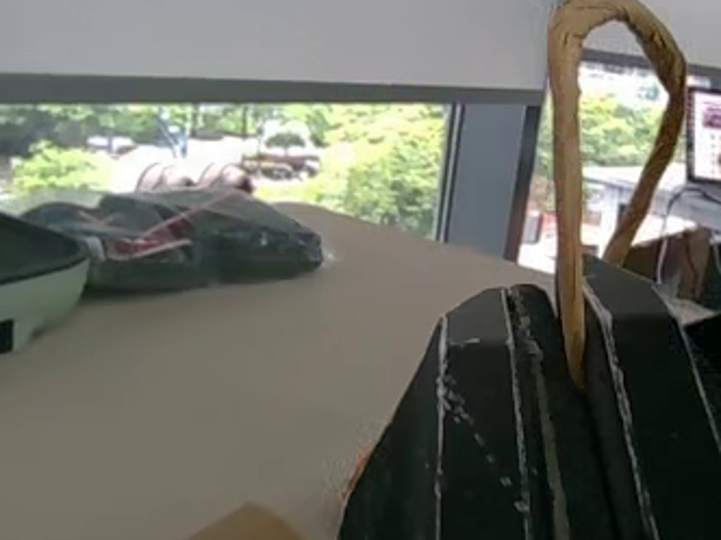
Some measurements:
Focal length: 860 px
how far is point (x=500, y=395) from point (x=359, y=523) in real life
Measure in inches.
~0.6 inches
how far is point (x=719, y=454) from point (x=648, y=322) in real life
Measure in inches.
~0.6 inches
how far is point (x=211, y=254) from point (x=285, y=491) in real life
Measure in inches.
~11.3 inches
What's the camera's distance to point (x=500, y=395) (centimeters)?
~6.7 centimeters
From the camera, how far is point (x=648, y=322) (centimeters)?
~7.2 centimeters
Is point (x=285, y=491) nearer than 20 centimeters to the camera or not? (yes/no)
no
